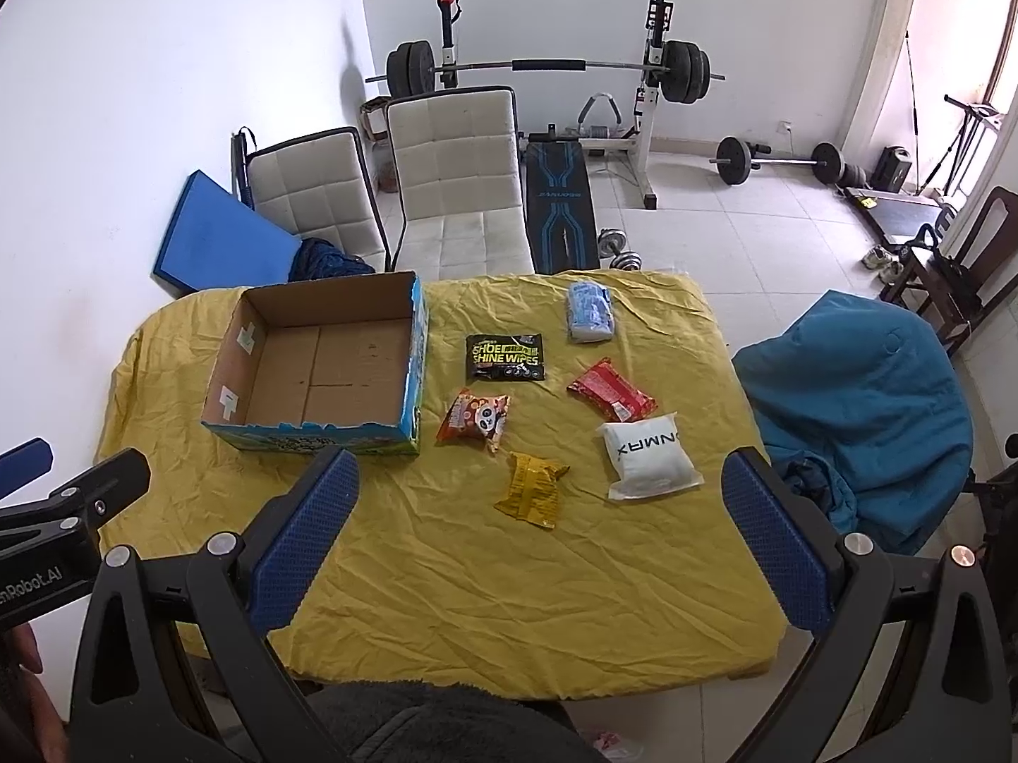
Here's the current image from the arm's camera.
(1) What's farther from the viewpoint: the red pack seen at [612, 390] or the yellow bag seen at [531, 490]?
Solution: The red pack
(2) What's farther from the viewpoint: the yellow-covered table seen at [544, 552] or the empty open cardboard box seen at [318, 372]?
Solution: The empty open cardboard box
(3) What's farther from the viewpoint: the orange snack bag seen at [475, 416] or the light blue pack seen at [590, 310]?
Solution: The light blue pack
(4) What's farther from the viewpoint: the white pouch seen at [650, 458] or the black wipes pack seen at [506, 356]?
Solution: The black wipes pack
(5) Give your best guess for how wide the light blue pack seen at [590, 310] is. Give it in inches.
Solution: 2.8 inches
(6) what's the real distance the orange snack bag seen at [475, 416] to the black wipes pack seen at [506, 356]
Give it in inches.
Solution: 5.1 inches
